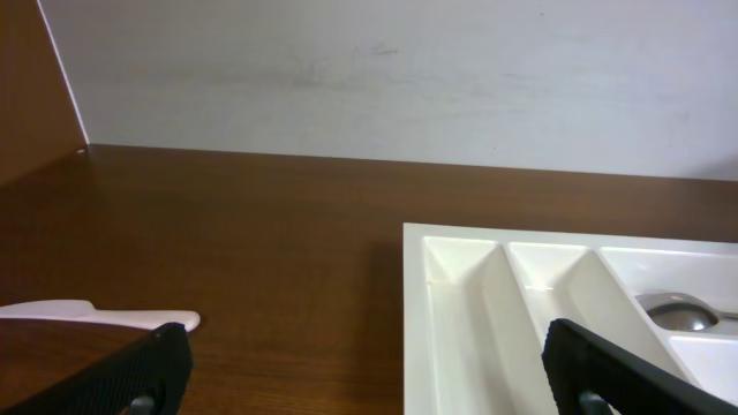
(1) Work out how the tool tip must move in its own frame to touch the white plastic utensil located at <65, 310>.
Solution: Left 26.4 cm / down 14.8 cm / forward 17.7 cm.
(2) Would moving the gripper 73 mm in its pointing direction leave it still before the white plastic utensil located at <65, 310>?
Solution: Yes.
